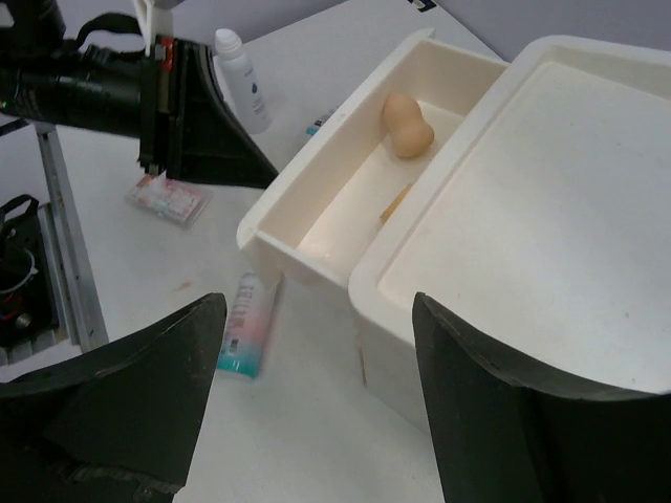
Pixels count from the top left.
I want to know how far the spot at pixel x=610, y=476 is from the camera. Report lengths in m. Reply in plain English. It's 0.049 m away.
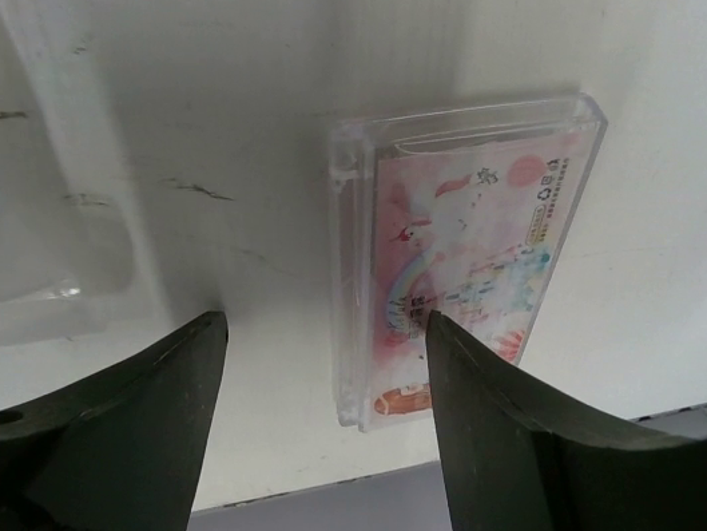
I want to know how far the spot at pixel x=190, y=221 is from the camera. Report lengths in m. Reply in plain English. It's 0.125 m away.
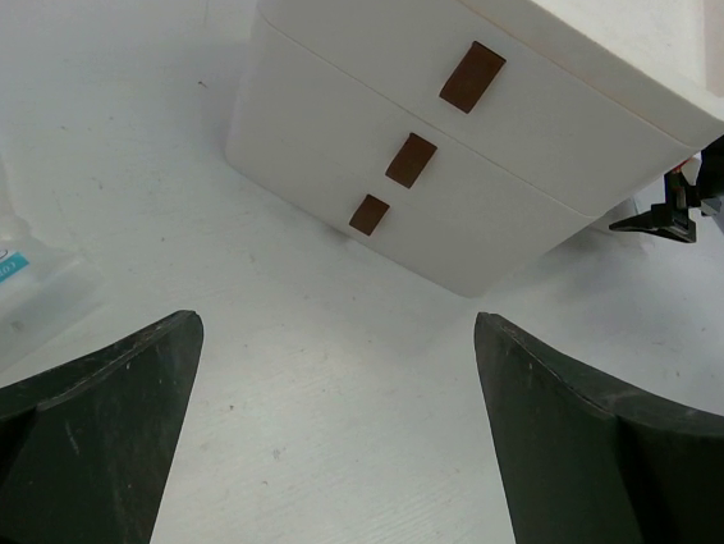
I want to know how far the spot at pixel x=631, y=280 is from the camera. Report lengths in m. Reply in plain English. It's 0.559 m away.
